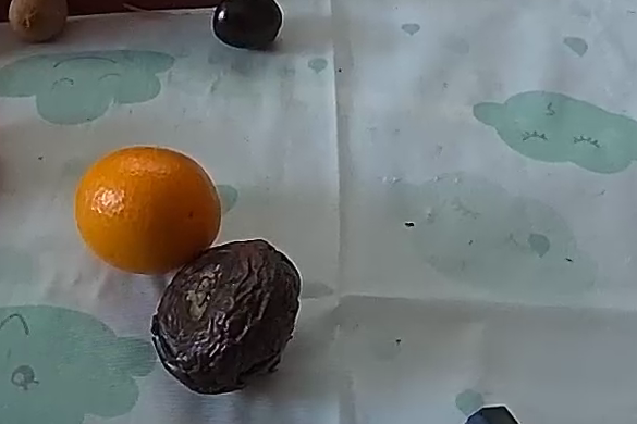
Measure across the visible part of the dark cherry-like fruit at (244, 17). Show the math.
Physical size ≈ 2.5 cm
Edges: (215, 7), (279, 29)
Size in the image = √((279 − 215)² + (29 − 7)²) = 68 px
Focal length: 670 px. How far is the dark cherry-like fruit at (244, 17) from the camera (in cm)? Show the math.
Depth = focal length × physical size ÷ size in the image = 670 × 2.5 ÷ 68 = 24.6 cm
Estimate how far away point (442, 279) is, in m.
0.184
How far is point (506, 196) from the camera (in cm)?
20.3
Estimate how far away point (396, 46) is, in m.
0.254
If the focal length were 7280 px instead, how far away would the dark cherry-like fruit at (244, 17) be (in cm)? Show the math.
Depth = focal length × physical size ÷ size in the image = 7280 × 2.5 ÷ 68 = 267.6 cm
